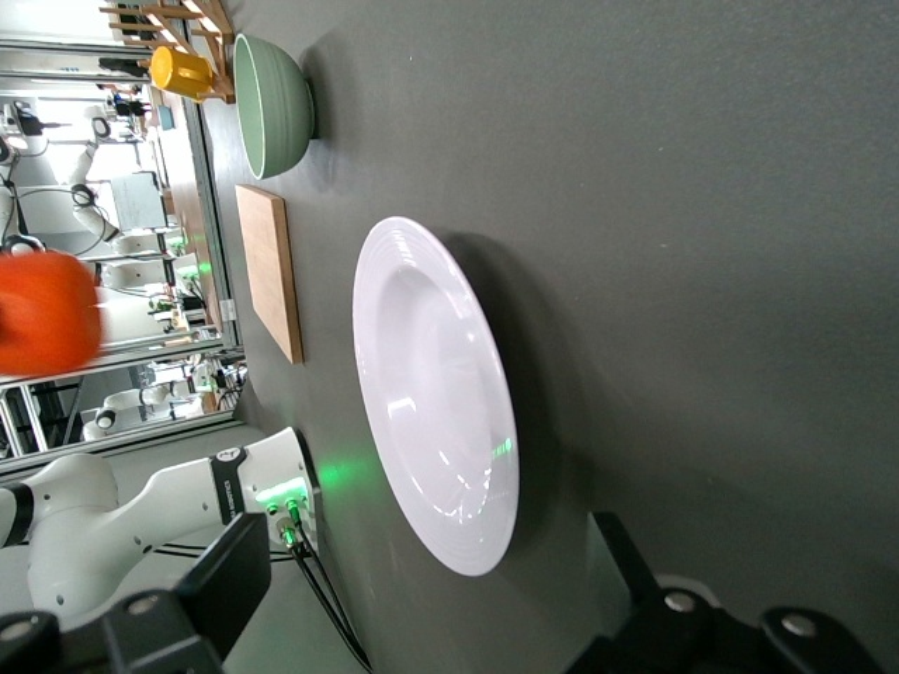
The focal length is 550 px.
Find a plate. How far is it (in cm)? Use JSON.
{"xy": [431, 378], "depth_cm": 37.4}
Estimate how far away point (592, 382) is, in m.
0.24
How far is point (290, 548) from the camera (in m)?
0.86
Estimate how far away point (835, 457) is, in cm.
15.4
